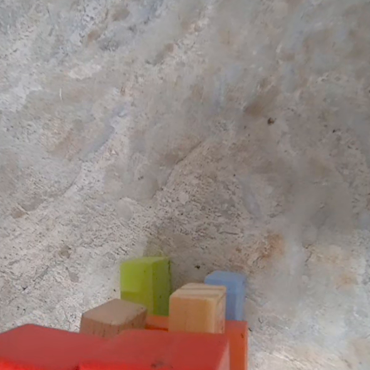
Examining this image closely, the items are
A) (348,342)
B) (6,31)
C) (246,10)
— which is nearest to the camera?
(348,342)

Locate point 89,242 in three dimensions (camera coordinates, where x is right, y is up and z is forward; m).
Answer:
(-0.050, -0.029, 0.215)

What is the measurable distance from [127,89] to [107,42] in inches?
0.97

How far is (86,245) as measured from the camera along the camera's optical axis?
0.215 metres

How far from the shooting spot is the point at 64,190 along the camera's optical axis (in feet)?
0.723

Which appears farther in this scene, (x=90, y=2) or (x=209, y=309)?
(x=90, y=2)

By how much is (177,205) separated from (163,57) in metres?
0.066

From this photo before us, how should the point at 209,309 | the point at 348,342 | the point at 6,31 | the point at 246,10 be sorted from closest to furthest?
the point at 209,309
the point at 348,342
the point at 246,10
the point at 6,31

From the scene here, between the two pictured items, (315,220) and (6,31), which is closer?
(315,220)

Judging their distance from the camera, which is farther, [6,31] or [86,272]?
[6,31]

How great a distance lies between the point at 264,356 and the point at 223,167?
84 mm

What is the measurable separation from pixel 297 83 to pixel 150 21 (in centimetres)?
7.5

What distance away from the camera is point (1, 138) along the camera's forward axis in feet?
0.761

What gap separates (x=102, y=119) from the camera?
21.8cm

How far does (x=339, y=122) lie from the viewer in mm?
191

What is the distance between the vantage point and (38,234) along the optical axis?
0.729ft

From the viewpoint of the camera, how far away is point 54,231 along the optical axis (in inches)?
8.66

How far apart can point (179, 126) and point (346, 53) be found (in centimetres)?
7.7

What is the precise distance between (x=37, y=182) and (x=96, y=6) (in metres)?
0.088

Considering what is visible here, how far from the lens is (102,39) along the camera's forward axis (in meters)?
0.221

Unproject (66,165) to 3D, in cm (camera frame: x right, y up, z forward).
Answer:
(-6.3, 0.8, 22.1)

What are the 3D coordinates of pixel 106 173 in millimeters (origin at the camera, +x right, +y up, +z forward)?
(-41, 4, 216)

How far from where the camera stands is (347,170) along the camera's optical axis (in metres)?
0.189
